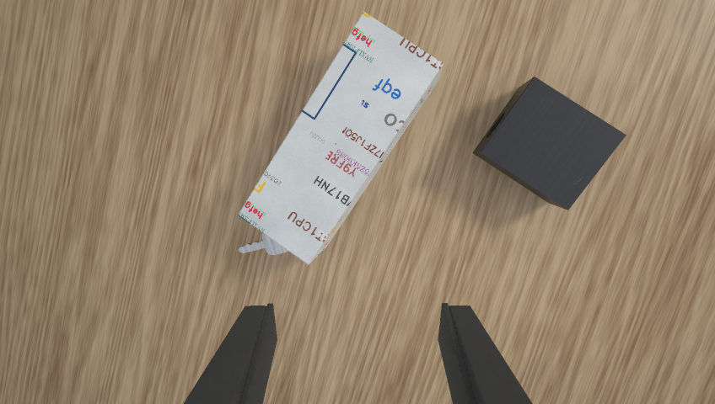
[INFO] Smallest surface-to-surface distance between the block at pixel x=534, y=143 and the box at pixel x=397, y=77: 6 cm
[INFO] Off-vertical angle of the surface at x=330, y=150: 90 deg
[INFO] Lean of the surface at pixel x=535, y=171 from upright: 90 deg
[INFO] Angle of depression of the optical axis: 79 deg
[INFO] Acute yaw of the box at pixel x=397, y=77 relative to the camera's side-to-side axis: 56 deg
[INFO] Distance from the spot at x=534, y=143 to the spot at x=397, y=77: 11 cm
